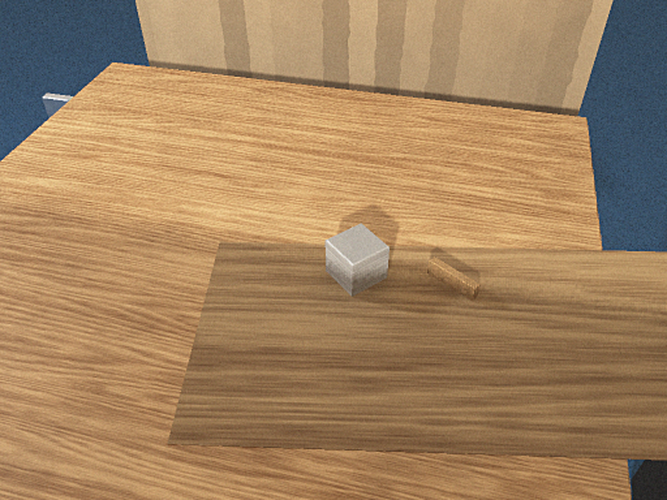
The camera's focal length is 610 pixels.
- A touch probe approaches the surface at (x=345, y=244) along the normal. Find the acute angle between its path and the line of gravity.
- 0 degrees
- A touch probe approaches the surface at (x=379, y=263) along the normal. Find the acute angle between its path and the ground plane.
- 0 degrees
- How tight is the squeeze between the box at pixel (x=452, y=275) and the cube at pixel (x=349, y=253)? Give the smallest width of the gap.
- 4.3cm
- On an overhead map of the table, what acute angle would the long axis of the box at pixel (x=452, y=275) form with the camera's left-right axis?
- 45 degrees
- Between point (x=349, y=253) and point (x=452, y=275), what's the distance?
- 10.7cm
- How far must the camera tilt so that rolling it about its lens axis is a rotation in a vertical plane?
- 43 degrees
